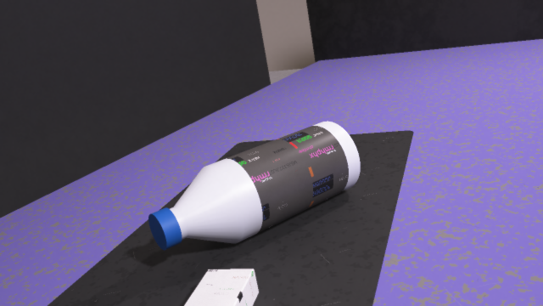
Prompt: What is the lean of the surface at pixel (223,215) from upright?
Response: 5 degrees

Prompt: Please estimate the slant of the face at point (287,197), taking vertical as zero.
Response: 5 degrees

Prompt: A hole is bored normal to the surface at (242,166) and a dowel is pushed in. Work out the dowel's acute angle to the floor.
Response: 64 degrees

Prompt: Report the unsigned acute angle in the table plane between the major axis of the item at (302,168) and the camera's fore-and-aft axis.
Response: 56 degrees

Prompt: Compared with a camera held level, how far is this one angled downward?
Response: 17 degrees

